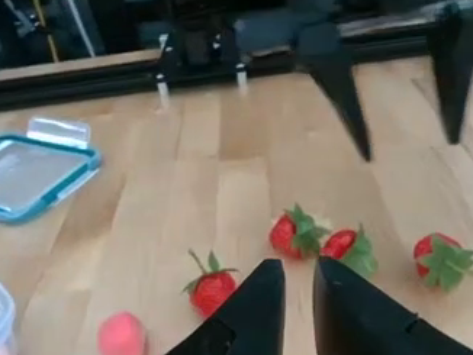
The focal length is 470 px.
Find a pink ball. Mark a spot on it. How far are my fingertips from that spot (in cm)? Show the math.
Where the fingertips would meet: at (297, 282), depth ≈ 11.0 cm
Pink ball: at (122, 333), depth ≈ 28.5 cm
Ahead = object depth − fingertip depth = 28.5 − 11.0 = 17.5 cm
Right of the fingertips ≈ -9.0 cm
Down from the fingertips ≈ 6.2 cm
Distance = √(ahead² + right² + down²) = √(17.5² + (-9.0)² + 6.2²) = 20.6 cm
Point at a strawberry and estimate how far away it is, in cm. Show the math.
Position in the image: (444, 260)
Opposite edges: (415, 246), (463, 275)
Span in the image = √((463 − 415)² + (275 − 246)²) = 56 px
Physical span ≈ 3.5 cm
Depth = focal length × physical span / span in the image = 470 × 3.5 / 56 = 29.4 cm
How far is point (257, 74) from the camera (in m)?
0.635
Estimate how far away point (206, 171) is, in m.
0.465
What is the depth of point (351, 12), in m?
0.271
